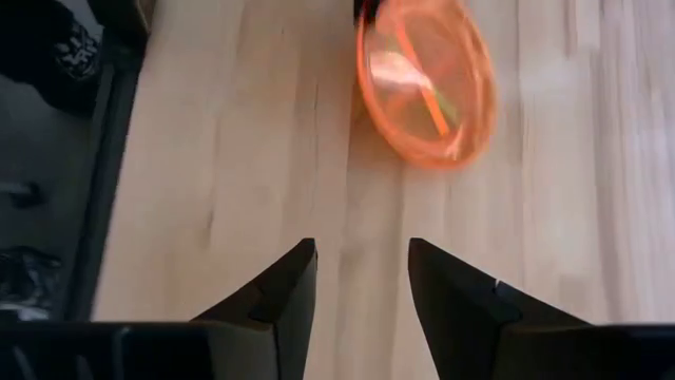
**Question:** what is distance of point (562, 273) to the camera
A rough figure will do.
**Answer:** 34 centimetres.

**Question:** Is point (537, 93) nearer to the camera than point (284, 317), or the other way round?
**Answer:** Point (284, 317).

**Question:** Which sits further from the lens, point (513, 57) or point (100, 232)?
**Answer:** Point (513, 57).

